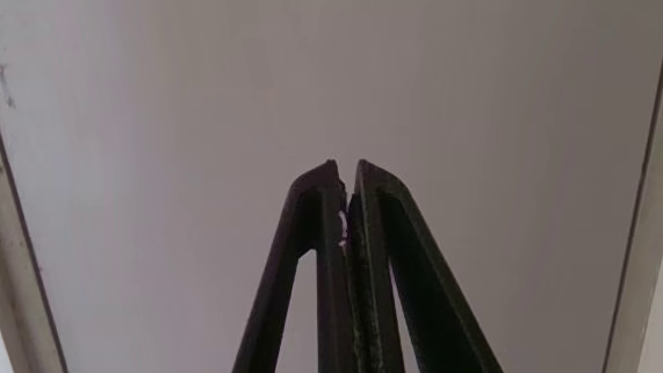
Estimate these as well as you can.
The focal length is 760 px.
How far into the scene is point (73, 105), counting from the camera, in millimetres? 554 mm.
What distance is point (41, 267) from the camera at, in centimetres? 61.9 cm.
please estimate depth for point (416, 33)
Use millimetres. 556 mm.
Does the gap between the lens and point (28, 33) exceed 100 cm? No.
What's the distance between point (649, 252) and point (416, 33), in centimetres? 29.4 cm.
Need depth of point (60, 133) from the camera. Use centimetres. 56.4 cm.
